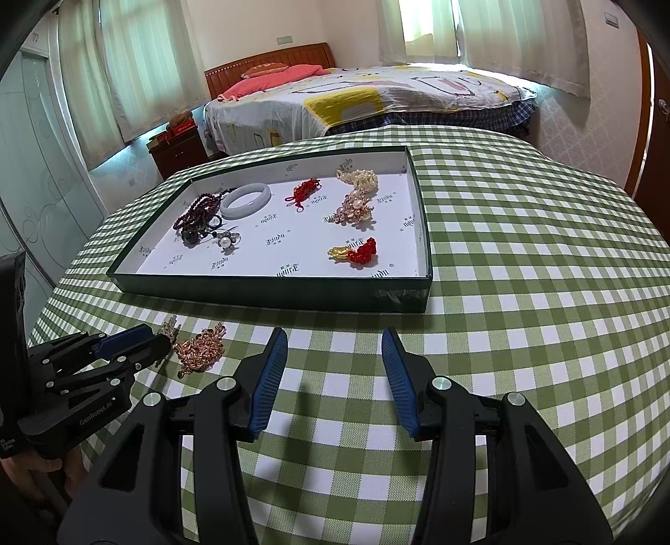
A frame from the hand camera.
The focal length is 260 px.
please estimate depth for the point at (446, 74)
About 94.9 cm
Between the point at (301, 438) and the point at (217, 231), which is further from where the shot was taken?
The point at (217, 231)
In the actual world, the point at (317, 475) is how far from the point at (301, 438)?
About 2.4 cm
